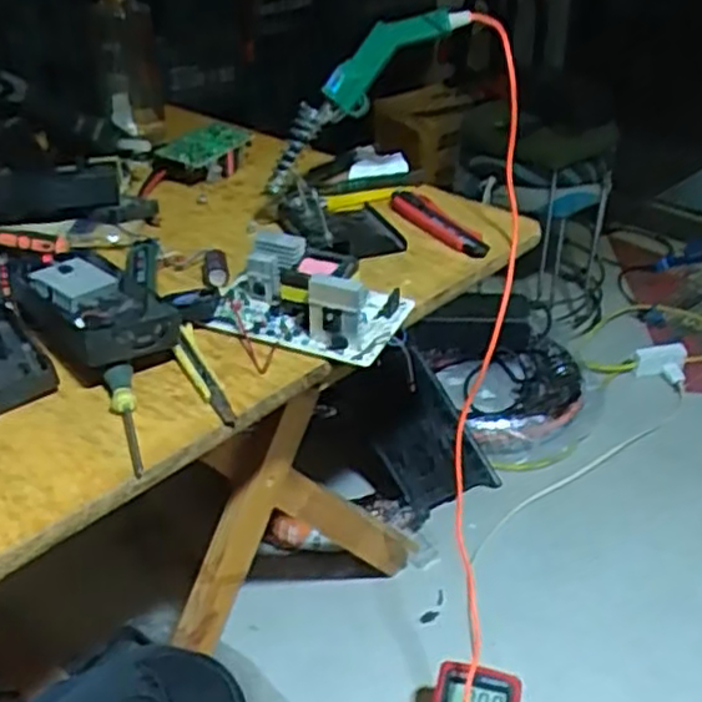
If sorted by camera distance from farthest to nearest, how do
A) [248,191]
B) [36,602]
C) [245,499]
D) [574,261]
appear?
[574,261], [36,602], [248,191], [245,499]

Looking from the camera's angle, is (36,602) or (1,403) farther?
(36,602)

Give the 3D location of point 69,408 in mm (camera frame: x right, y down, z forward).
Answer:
(-208, 42, 604)

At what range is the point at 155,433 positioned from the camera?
58.3 cm

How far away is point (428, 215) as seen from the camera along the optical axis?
855 millimetres

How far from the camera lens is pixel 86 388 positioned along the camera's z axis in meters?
0.618

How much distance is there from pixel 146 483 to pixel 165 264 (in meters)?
0.283

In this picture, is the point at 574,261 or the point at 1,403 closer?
the point at 1,403

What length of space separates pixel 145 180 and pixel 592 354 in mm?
980

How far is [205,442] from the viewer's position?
57.7 centimetres

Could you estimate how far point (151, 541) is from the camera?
3.826ft

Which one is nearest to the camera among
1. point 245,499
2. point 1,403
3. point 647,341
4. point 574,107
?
point 1,403

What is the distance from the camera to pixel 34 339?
648 millimetres

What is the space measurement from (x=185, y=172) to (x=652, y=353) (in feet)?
3.210

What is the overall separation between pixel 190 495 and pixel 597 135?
89.9 cm

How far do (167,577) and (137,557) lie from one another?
55mm

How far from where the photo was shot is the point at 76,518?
20.26 inches

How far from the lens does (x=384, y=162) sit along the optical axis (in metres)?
0.967

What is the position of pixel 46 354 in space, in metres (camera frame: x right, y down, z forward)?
(-0.233, 0.003, 0.626)

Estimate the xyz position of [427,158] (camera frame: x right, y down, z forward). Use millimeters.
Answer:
(162, -409, 1771)

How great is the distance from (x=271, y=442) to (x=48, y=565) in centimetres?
55.8

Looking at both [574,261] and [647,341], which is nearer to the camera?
[647,341]

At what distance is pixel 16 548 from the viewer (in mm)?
491
